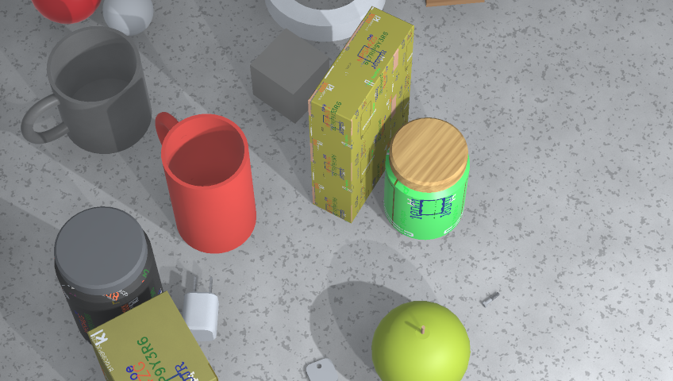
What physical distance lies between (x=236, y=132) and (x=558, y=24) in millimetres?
336

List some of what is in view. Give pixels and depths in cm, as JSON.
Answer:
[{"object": "jar", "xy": [104, 266], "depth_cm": 108.1}, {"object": "cube", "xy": [288, 75], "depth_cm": 124.5}]

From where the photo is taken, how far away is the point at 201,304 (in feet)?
3.838

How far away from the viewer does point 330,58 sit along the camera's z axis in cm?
130.8

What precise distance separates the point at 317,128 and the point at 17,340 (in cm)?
29.4

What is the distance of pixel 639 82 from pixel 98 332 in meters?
0.518

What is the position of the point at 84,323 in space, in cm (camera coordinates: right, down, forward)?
(-19.0, 10.0, 113.7)

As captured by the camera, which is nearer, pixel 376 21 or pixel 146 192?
pixel 376 21

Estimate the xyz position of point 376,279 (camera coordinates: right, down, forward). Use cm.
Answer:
(3.2, 7.1, 120.8)

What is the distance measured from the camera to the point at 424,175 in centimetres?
114.4

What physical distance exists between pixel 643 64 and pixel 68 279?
537 mm

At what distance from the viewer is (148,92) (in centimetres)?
126.7

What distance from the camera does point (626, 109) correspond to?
128.1 cm

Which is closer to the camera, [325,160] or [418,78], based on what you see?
[325,160]

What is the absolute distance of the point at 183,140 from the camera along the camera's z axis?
117.1 centimetres

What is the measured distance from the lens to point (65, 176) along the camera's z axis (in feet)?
4.117

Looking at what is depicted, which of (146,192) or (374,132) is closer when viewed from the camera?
(374,132)

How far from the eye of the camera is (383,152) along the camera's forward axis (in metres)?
1.220
